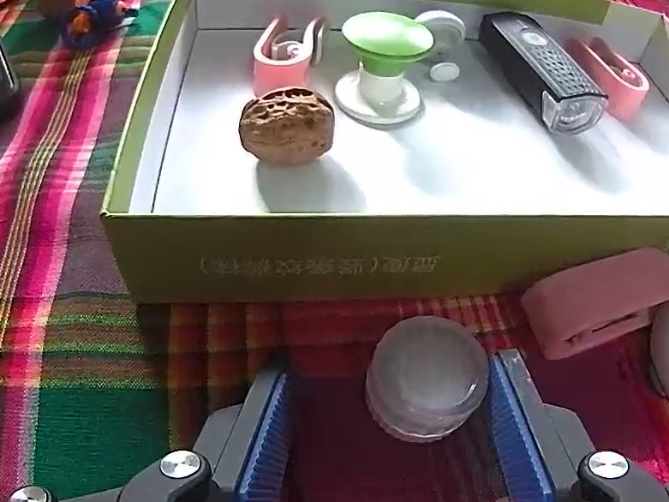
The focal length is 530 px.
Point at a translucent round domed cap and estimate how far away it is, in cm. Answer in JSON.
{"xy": [427, 389], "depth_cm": 11.4}
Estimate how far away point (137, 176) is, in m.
0.132
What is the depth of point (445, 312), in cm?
14.5
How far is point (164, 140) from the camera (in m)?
0.164
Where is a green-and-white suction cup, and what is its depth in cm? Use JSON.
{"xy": [383, 68], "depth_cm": 18.0}
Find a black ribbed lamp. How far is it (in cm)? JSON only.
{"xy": [541, 72], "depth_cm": 19.7}
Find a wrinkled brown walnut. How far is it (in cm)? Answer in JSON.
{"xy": [289, 128], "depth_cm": 15.2}
